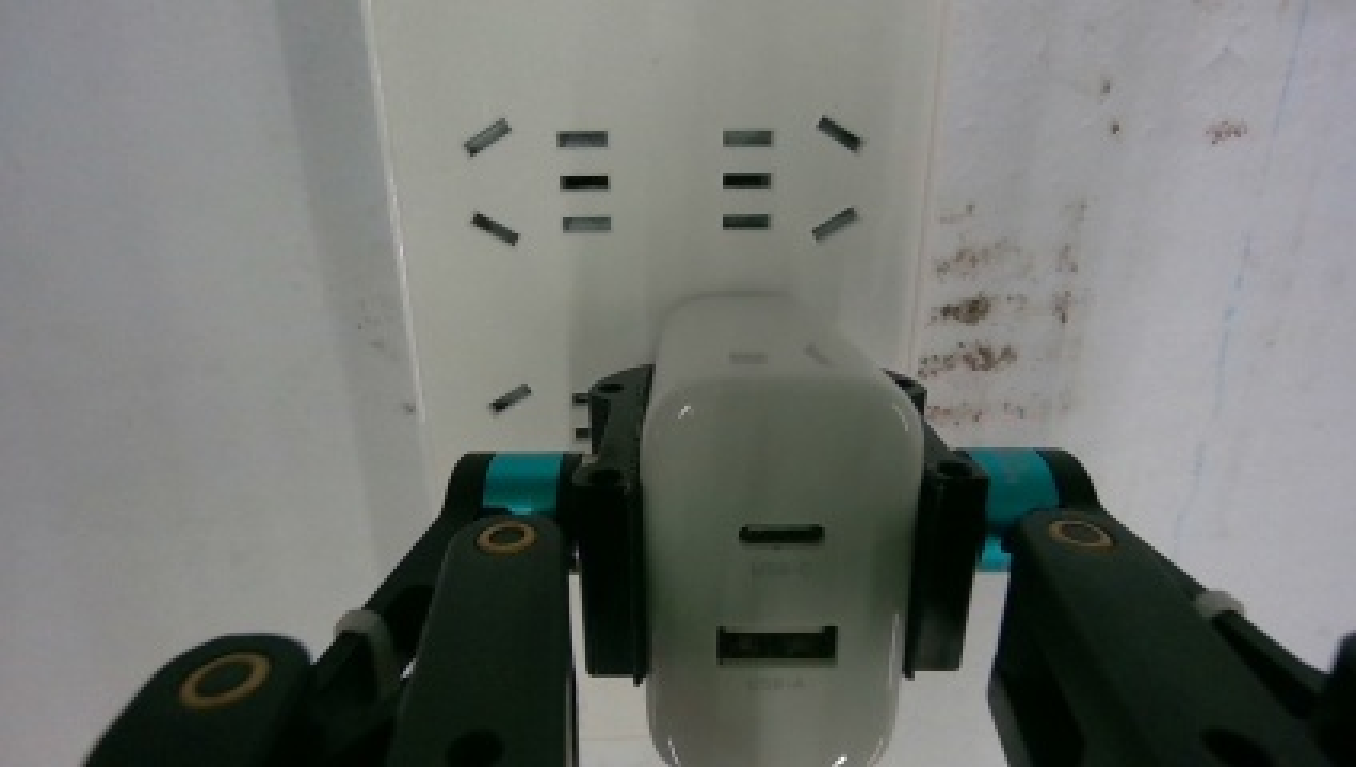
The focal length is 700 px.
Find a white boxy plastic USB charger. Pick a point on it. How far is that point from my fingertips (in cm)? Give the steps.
Where the fingertips would meet: pixel (732, 423), depth ≈ 11.2 cm
White boxy plastic USB charger: pixel (785, 426), depth ≈ 7.3 cm
Forward = object depth − fingertip depth = 7.3 − 11.2 = -3.9 cm
Right of the fingertips ≈ 0.2 cm
Down from the fingertips ≈ -0.2 cm
Distance = √(forward² + right² + down²) = √((-3.9)² + 0.2² + (-0.2)²) = 3.9 cm
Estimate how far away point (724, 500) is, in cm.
7.5
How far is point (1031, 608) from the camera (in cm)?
6.7
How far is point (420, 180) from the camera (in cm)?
10.6
